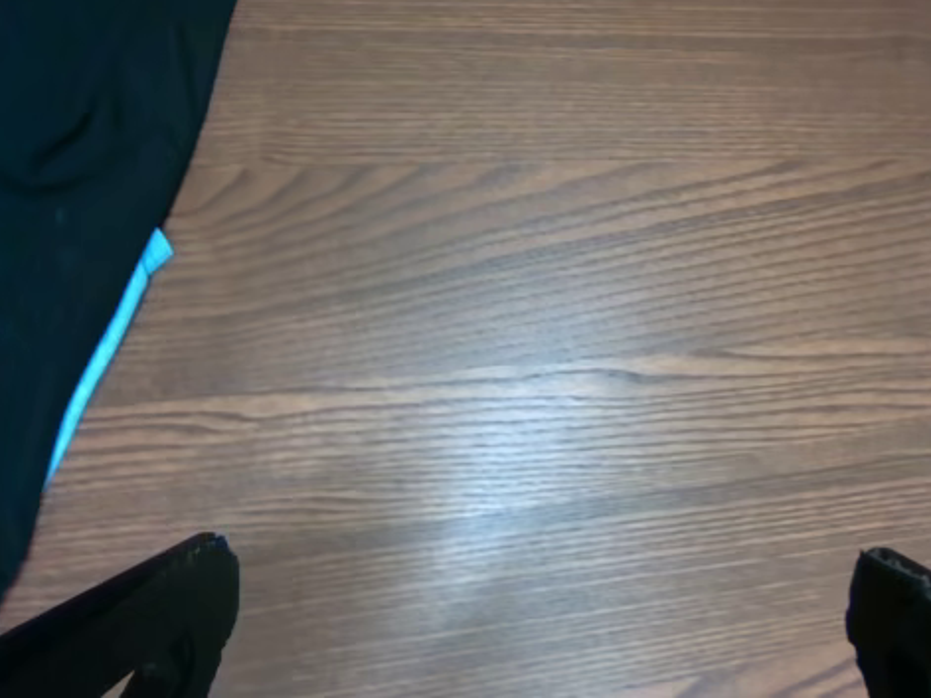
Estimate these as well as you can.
Determine the displacement, expressed in the gripper frame, that brings the fingertips to the black cloth at <64, 72>.
[a] 0.246 m left / 0.054 m up / 0.280 m forward [b] 0.246 m left / 0.054 m down / 0.280 m forward [c] 0.246 m right / 0.054 m down / 0.280 m forward [d] 0.246 m right / 0.054 m up / 0.280 m forward
a

